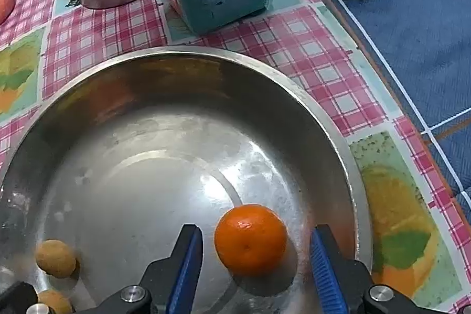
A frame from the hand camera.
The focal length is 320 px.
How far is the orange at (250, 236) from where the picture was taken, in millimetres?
Roughly 147 millimetres.

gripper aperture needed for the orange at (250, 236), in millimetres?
Roughly 36 millimetres.

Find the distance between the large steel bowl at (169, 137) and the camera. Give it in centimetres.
Roughly 20.7 centimetres.

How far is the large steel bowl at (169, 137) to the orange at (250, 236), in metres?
Roughly 0.095 metres.

